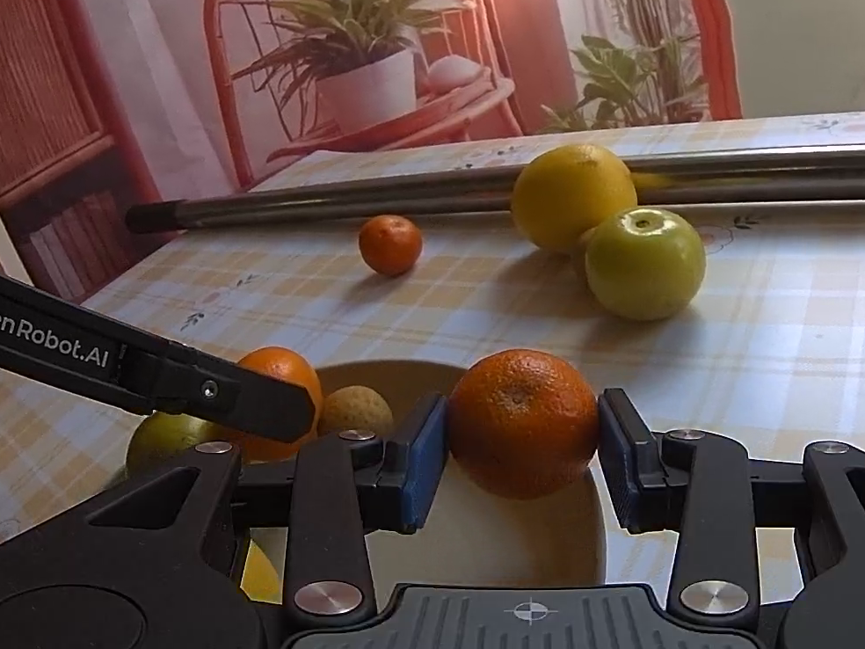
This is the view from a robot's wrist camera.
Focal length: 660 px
### Should a planner that only sees the left half of the picture be able to grasp the green apple @ <643, 258>?
No.

### Suppose the left side of the image were blacked out. Would the green apple @ <643, 258> be hidden?
No.

### Does the orange @ <520, 416> fall short of being as far from the camera as the yellow-green fruit @ <570, 190>?
Yes.

### Lowering the maximum range of a depth filter until one of the orange @ <520, 416> or the green apple @ <643, 258> is dropped, which goes first?
The green apple.

